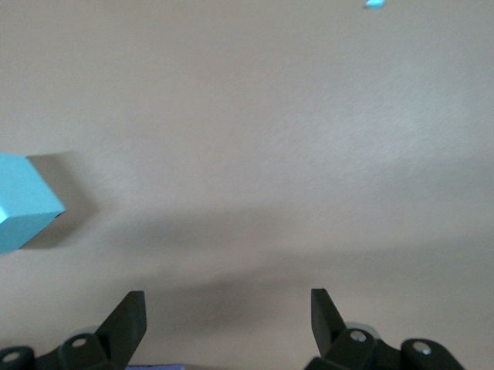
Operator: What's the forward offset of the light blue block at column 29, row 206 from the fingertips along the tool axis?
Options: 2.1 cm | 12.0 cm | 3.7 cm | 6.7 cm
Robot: 6.7 cm
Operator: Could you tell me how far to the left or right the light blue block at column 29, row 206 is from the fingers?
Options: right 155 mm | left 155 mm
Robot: left 155 mm
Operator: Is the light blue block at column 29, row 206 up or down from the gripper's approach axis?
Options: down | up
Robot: up
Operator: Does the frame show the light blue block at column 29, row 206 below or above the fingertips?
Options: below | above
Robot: above
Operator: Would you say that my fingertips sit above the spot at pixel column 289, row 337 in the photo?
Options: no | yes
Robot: yes
